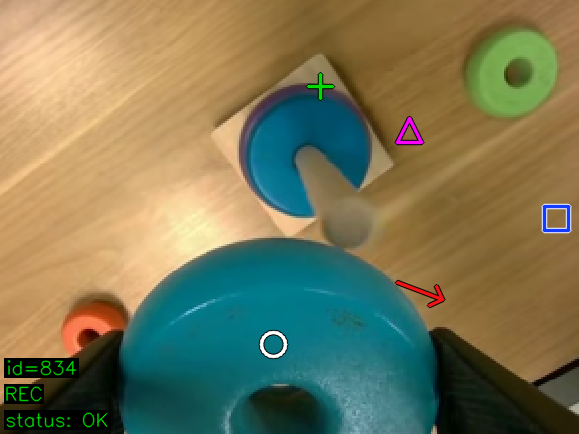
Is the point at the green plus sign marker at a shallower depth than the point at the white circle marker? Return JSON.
{"result": false}

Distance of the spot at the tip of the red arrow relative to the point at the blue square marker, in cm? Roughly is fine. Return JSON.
{"result_cm": 10}

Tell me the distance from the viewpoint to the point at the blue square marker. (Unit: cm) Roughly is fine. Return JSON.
{"result_cm": 31}

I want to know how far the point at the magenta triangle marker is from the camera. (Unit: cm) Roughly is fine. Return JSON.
{"result_cm": 29}

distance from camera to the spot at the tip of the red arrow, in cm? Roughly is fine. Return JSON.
{"result_cm": 32}

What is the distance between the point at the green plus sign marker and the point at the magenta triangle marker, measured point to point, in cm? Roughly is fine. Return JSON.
{"result_cm": 8}

